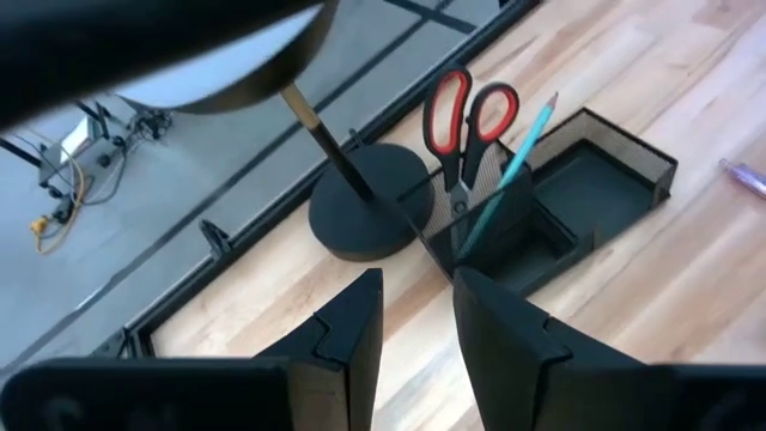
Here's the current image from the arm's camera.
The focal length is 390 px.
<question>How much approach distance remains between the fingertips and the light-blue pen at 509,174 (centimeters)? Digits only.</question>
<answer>21.6</answer>
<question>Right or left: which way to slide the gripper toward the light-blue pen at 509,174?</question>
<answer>right</answer>
